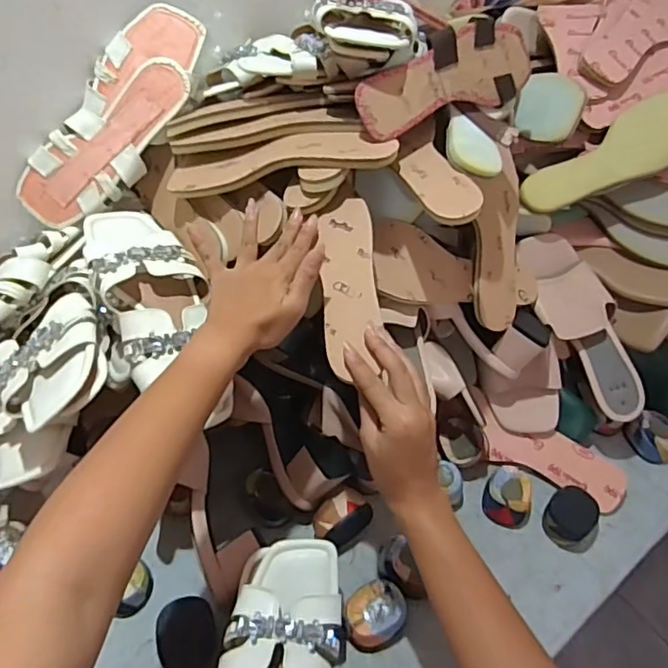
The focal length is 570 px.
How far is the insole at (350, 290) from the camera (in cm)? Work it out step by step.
Opposite edges: (340, 198), (351, 382)
Physical size: about 16.6 cm
Size in pixels = sqrt((351 - 340)^2 + (382 - 198)^2) = 184 px
Distance = focal length * physical size / size in pixels = 570 * 16.6 / 184 = 51.4 cm
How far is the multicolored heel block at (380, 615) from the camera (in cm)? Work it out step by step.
Opposite edges: (376, 578), (376, 652)
Physical size: about 7.2 cm
Size in pixels = 652 - 578 = 74 px
Distance = focal length * physical size / size in pixels = 570 * 7.2 / 74 = 55.5 cm
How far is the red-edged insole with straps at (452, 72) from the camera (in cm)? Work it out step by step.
Opposite edges: (355, 104), (526, 49)
Physical size: about 18.5 cm
Size in pixels = sqrt((526 - 355)^2 + (104 - 49)^2) = 180 px
Distance = focal length * physical size / size in pixels = 570 * 18.5 / 180 = 58.6 cm
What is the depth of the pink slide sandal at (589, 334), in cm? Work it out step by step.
Opposite edges: (529, 236), (642, 410)
Physical size: about 25.1 cm
Size in pixels = sqrt((642 - 529)^2 + (410 - 236)^2) = 207 px
Distance = focal length * physical size / size in pixels = 570 * 25.1 / 207 = 69.1 cm
